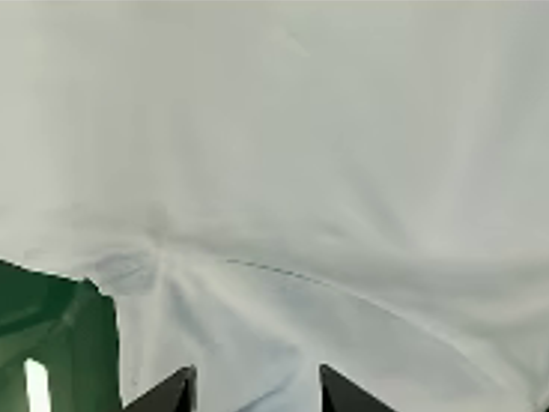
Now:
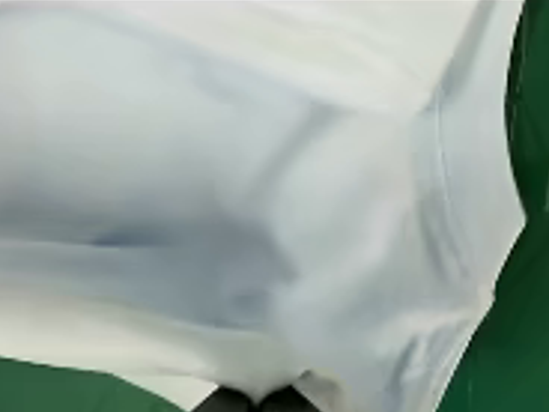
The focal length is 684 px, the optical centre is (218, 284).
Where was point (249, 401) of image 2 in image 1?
on the gripper
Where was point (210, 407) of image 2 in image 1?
on the gripper
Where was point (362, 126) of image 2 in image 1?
out of view
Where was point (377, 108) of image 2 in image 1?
out of view
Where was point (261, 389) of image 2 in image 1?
on the gripper
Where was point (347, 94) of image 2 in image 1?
out of view
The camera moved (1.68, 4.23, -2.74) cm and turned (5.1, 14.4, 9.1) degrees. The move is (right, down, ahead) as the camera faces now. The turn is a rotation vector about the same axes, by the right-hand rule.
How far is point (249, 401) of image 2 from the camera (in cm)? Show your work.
Same point in image 1: it moves with the camera, so can't triangulate
Estimated depth ≈ 14.4 cm
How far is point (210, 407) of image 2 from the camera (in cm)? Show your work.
Same point in image 1: it moves with the camera, so can't triangulate
Estimated depth ≈ 14.0 cm
